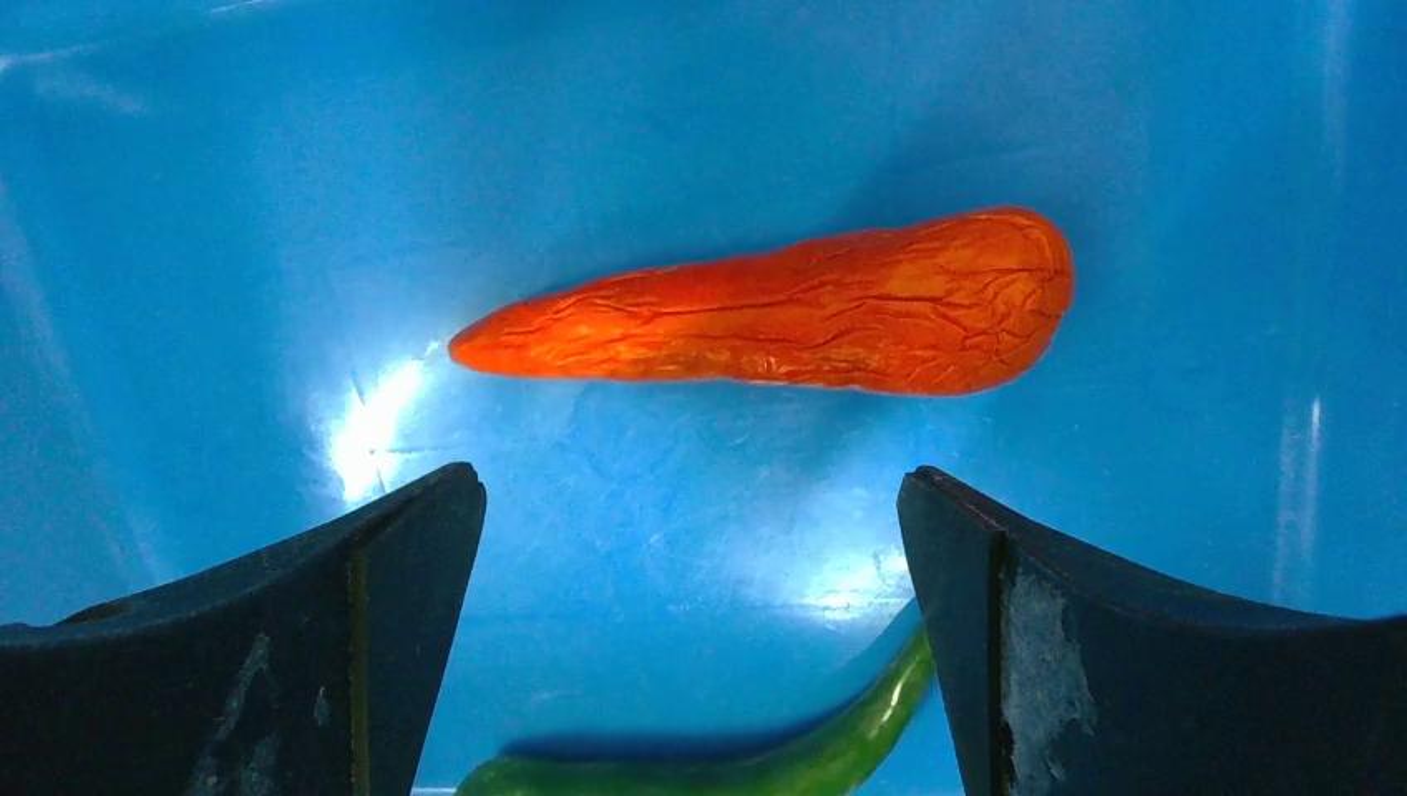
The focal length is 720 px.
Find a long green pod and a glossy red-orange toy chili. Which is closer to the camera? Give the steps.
Long green pod: pixel (823, 763), depth ≈ 19.8 cm
Glossy red-orange toy chili: pixel (916, 310), depth ≈ 14.3 cm
Comparison: 14.3 < 19.8
Closer to the camera: glossy red-orange toy chili
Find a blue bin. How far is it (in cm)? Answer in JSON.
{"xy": [309, 174], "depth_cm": 18.5}
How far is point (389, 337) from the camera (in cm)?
19.4
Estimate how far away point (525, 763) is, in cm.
22.0
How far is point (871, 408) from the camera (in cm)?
17.9
